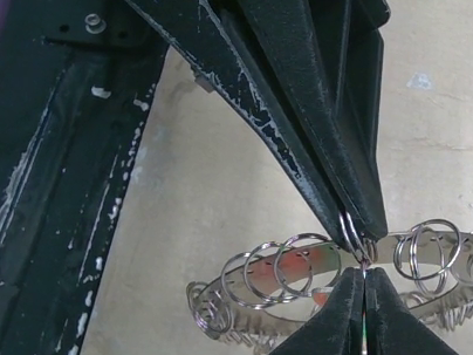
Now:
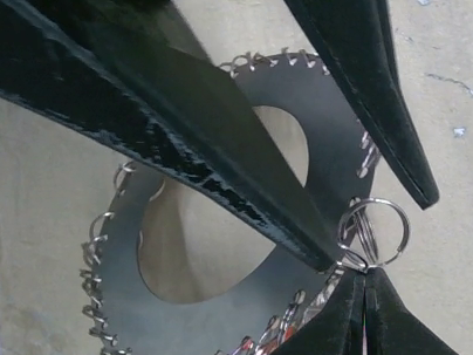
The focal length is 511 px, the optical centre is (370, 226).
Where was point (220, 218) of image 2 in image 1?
[285, 306]
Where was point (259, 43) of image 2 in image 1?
hidden
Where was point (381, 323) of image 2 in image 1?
on the gripper
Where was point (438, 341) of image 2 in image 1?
on the gripper
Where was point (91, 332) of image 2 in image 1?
out of view
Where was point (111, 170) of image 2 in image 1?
[213, 247]
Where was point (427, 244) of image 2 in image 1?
out of view
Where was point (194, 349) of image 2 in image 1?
out of view
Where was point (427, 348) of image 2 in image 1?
on the gripper
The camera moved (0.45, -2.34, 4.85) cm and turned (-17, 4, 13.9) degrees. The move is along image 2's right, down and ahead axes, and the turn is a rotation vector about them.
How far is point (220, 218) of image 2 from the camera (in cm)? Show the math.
Same point in image 1: (285, 306)
Lens distortion: small
With the camera's turn undone = (285, 306) rotated by (17, -4, -13.9) degrees = (252, 177)
Disparity in y = 177 − 218 = -41 px
Pixels from centre = 177 − 226 = -49 px
Depth = (focal length × move down − pixels from centre × move ahead) ÷ disparity = (511 × (-2.34) − (-49) × 4.85) ÷ (-41) = (-1195.74 − (-237.65)) ÷ (-41) = -958.09 ÷ (-41) = 23.4 cm
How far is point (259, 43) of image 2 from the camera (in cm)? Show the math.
Same point in image 1: hidden, so can't triangulate
Depth ≈ 25.2 cm
